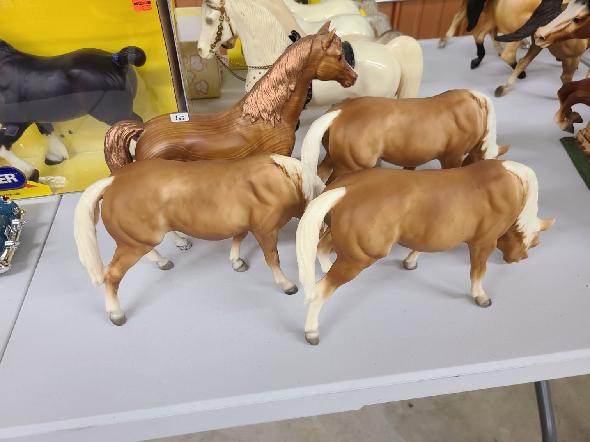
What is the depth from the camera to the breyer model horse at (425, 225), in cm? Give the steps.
Edge pixels: (299, 275), (554, 220)
Actual span across the line of sight: about 24.0 cm
Span in the image = sqrt((554 - 299)^2 + (275 - 220)^2) = 261 px
Focal length: about 440 px
Distance from the camera = focal length * actual span / span in the image = 440 * 24.0 / 261 = 40.5 cm
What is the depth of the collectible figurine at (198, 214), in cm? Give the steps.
Edge pixels: (73, 234), (323, 189)
Actual span across the line of sight: about 24.4 cm
Span in the image = sqrt((323 - 73)^2 + (234 - 189)^2) = 254 px
Distance from the camera = focal length * actual span / span in the image = 440 * 24.4 / 254 = 42.3 cm
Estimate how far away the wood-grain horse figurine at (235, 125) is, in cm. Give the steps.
Edge pixels: (110, 170), (345, 58)
Actual span across the line of sight: about 27.8 cm
Span in the image = sqrt((345 - 110)^2 + (170 - 58)^2) = 260 px
Distance from the camera = focal length * actual span / span in the image = 440 * 27.8 / 260 = 47.0 cm
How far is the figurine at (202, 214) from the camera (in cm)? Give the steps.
Edge pixels: (73, 232), (324, 188)
Actual span across the line of sight: about 24.5 cm
Span in the image = sqrt((324 - 73)^2 + (232 - 188)^2) = 255 px
Distance from the camera = focal length * actual span / span in the image = 440 * 24.5 / 255 = 42.3 cm
